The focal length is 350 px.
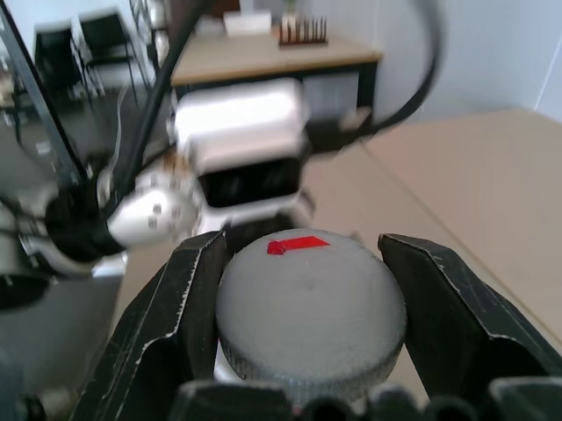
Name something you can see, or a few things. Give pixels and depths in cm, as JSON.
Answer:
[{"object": "lid", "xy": [312, 306], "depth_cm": 8.0}]

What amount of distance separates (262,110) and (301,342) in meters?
0.08

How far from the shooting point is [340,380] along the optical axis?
69 mm

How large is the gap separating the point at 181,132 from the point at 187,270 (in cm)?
6.5

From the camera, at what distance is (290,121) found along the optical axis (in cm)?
12.0

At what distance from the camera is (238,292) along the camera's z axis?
0.276 feet

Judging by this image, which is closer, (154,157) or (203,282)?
(203,282)

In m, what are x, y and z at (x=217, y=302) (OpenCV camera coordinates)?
(-0.014, 0.023, 0.084)

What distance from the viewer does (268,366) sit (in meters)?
0.07

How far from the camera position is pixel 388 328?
76 millimetres

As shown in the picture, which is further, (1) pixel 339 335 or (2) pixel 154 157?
(2) pixel 154 157

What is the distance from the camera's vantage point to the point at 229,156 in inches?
4.77

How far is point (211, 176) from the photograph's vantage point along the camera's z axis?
0.425 feet

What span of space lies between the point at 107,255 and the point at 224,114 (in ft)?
0.64

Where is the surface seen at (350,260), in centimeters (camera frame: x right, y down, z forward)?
(1.9, 1.3, 9.1)

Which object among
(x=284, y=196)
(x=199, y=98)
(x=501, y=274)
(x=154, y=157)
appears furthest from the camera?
(x=501, y=274)

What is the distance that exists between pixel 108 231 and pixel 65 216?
0.03 m

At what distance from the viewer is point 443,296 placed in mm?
68
